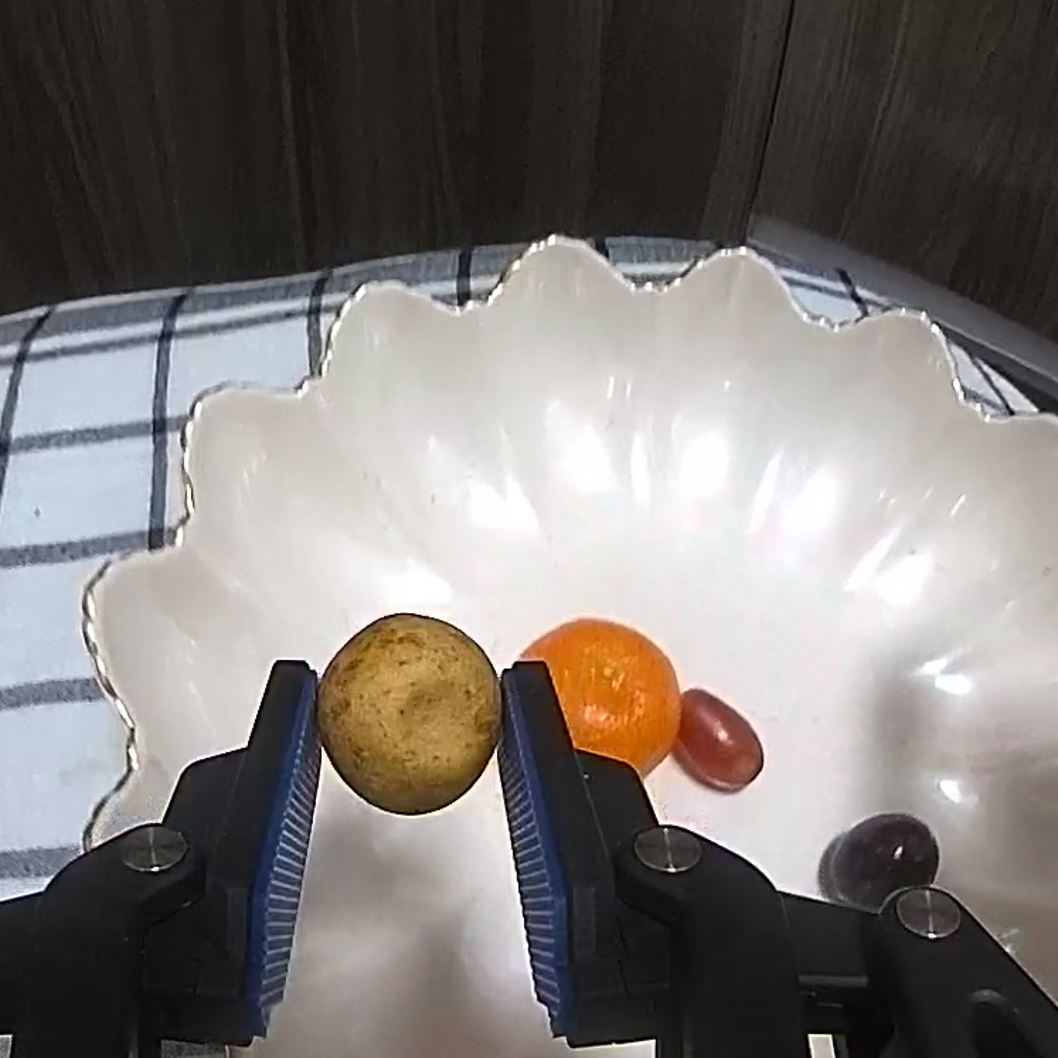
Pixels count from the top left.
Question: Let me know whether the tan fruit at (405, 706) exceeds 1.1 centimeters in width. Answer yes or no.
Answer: Yes

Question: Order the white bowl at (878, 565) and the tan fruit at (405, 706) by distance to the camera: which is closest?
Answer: The tan fruit is in front.

